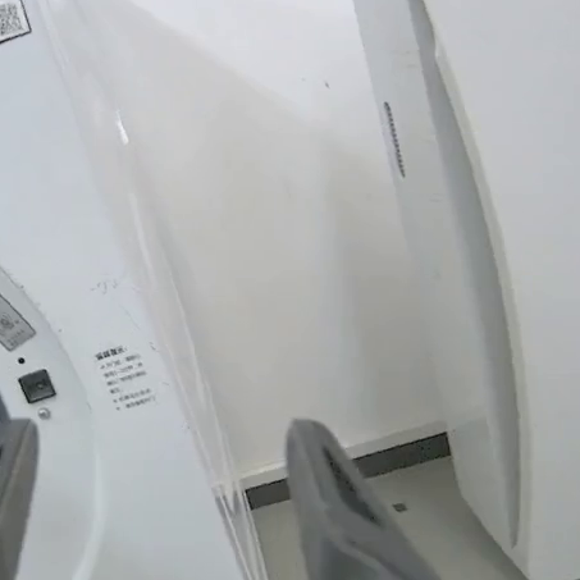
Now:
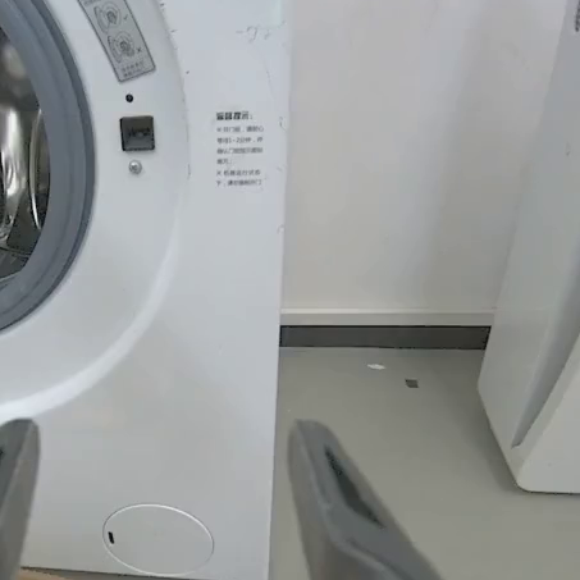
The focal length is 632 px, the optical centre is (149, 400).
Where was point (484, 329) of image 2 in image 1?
[442, 436]
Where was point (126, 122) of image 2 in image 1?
[24, 380]
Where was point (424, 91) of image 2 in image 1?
[306, 253]
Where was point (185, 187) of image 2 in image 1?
[91, 419]
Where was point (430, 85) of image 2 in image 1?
[310, 246]
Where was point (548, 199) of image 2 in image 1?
[442, 314]
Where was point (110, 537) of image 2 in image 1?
out of view
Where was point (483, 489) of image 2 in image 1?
out of view
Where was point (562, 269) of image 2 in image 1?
[478, 372]
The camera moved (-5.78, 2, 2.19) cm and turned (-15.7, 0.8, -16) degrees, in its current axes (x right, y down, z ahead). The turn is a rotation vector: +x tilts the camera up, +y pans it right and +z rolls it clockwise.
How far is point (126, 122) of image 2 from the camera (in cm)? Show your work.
Same point in image 1: (24, 380)
Lens distortion: small
Without the rotation = (24, 380) rotated by (15.7, -0.8, 16) degrees = (44, 165)
Parallax in x = 44 - 126 = -82 px
Pixels from centre = 44 - 149 = -105 px
Depth = (focal length * move right - pixels from centre * move ahead) / parallax = (632 * (-5.78) - (-105) * 2.19) / (-82) = (-3652.96 - (-229.95)) / (-82) = -3423.01 / (-82) = 41.7 cm
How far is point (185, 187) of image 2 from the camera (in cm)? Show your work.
Same point in image 1: (91, 419)
Lens distortion: small
Without the rotation = (91, 419) rotated by (15.7, -0.8, 16) degrees = (102, 226)
Parallax in x = 102 - 185 = -83 px
Pixels from centre = 102 - 149 = -47 px
Depth = (focal length * move right - pixels from centre * move ahead) / parallax = (632 * (-5.78) - (-47) * 2.19) / (-83) = (-3652.96 - (-102.93)) / (-83) = -3550.03 / (-83) = 42.8 cm
